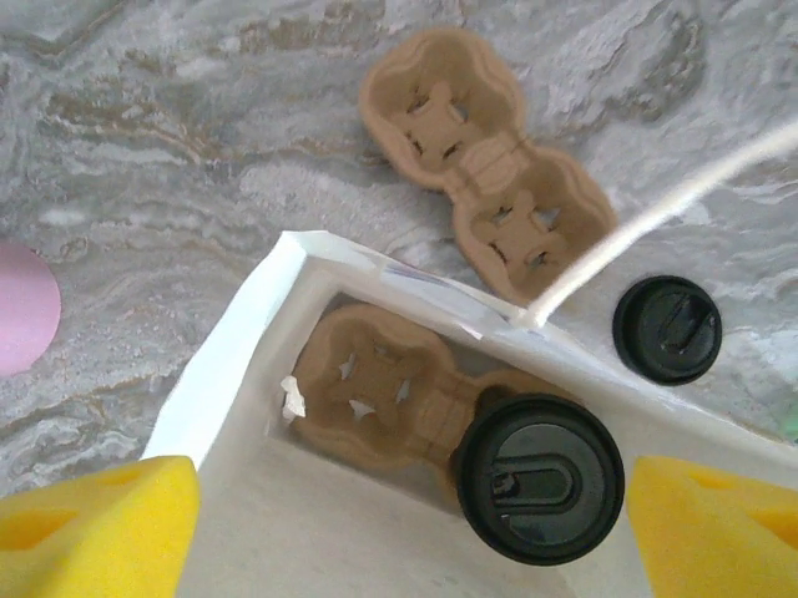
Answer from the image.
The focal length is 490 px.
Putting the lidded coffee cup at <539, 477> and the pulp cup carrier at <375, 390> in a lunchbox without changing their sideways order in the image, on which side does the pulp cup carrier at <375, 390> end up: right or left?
left
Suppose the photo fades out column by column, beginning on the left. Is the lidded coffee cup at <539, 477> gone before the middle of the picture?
no
